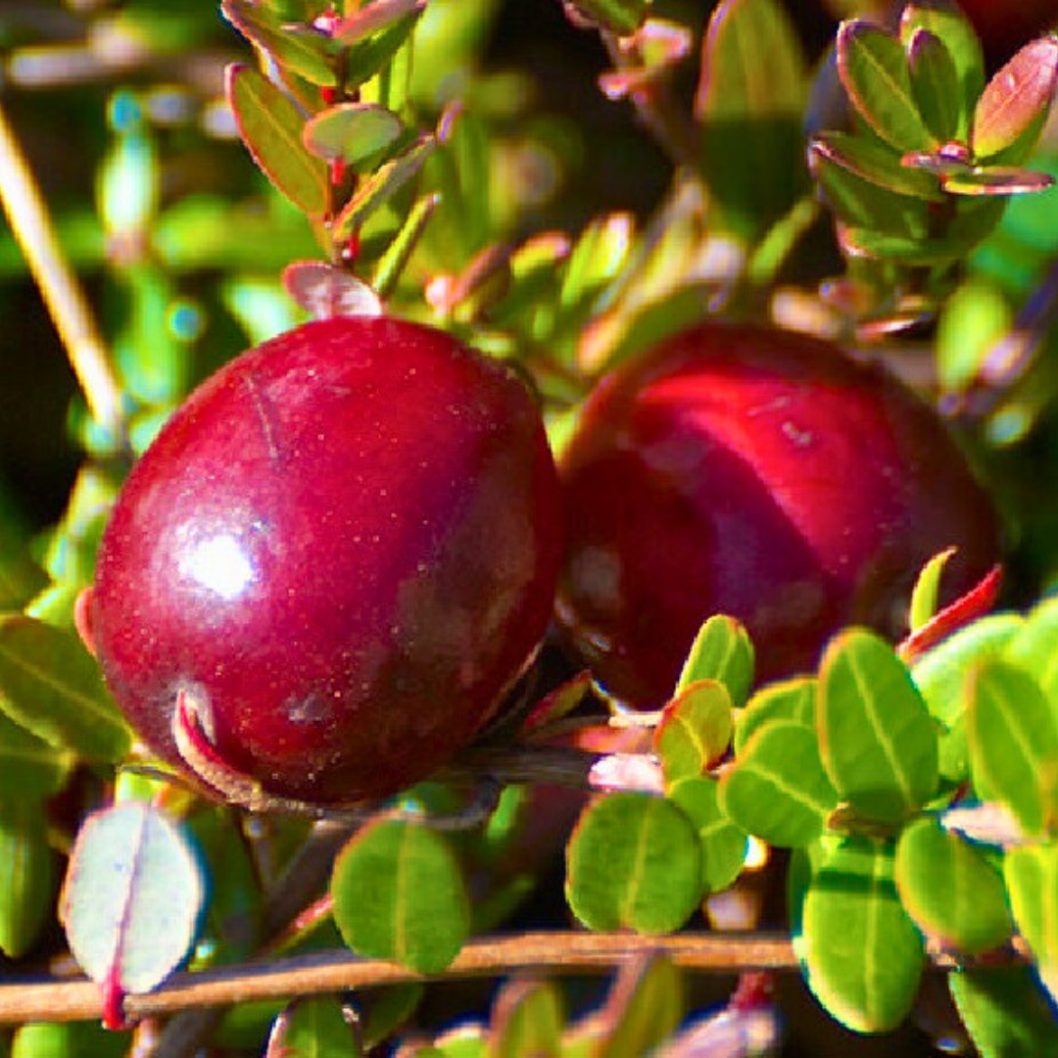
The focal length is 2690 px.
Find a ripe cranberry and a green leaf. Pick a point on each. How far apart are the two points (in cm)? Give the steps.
Ripe cranberry: pixel (332, 559), depth ≈ 8.9 cm
Green leaf: pixel (875, 728), depth ≈ 8.7 cm
Gap across the image ≈ 1.8 cm
Depth gap = 8.9 - 8.7 = 0.2 cm
Distance = sqrt(gap across the image^2 + depth gap^2) = sqrt(1.8^2 + 0.2^2) = 1.8 cm
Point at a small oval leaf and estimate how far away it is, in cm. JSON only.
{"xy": [131, 898], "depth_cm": 9.3}
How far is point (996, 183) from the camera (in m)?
0.10
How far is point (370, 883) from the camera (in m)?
0.09
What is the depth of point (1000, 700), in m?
0.08
